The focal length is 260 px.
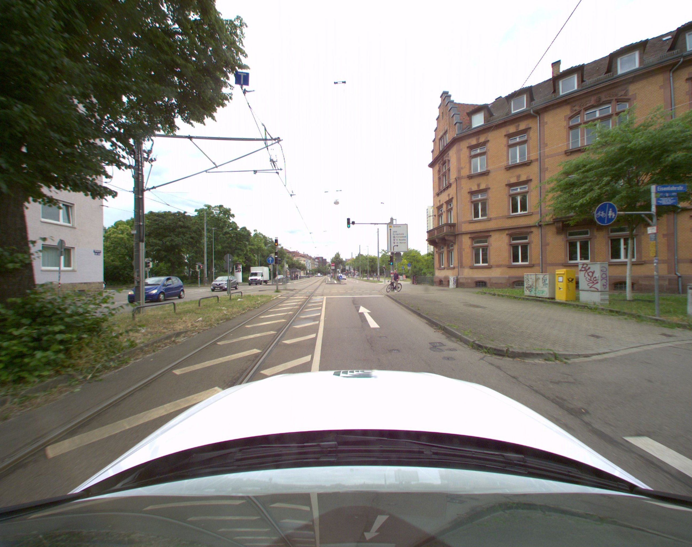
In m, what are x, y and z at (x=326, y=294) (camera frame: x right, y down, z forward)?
(-1.77, 1.61, 18.71)

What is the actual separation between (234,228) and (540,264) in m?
38.4

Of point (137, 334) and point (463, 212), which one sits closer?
point (137, 334)

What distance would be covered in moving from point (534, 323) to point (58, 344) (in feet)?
31.3

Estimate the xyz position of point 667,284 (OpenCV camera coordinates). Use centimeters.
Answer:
(1764, 70, 1444)

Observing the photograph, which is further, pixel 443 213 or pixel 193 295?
pixel 443 213

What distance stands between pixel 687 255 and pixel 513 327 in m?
16.4

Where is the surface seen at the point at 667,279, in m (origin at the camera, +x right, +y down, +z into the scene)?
(17.63, 0.41, 14.45)

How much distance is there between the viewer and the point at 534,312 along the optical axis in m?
8.27

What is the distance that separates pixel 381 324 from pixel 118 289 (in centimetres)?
597

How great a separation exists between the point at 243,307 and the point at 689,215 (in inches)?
927

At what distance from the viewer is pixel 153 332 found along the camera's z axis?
6.03 m

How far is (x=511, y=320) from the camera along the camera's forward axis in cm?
722

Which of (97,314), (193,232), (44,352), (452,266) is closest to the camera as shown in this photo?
(44,352)

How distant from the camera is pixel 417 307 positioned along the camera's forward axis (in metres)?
10.0

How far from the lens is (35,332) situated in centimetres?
368

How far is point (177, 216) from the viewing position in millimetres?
37829

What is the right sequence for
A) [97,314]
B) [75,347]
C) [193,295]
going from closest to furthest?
[75,347], [97,314], [193,295]

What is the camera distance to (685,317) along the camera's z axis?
6513 mm

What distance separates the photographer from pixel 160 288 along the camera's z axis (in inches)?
622

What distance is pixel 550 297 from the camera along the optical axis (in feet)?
35.8

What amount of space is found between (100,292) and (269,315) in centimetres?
513
